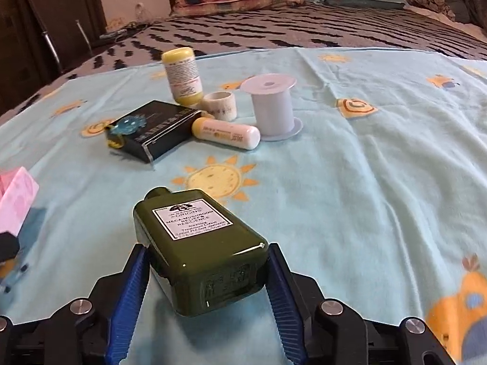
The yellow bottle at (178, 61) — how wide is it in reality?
roughly 2.9 cm

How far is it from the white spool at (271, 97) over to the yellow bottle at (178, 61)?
roughly 9.2 cm

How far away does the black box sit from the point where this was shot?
roughly 25.3 cm

